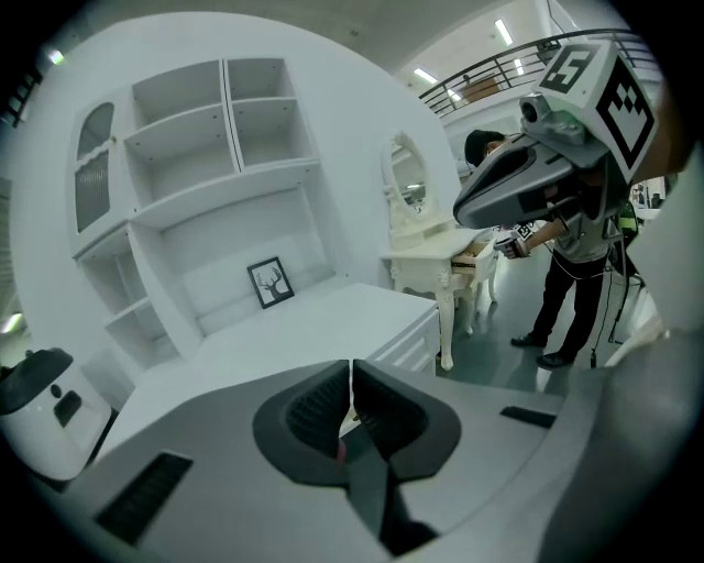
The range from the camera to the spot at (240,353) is 41.4cm.
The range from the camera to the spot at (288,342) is 41.7cm.
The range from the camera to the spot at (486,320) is 125.9cm.
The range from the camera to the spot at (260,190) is 63.7cm.
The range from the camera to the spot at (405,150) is 119.8cm.
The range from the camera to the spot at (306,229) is 83.6cm.
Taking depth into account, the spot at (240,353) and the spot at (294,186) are 76.3cm apart.
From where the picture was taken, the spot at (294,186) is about 74.8cm away.
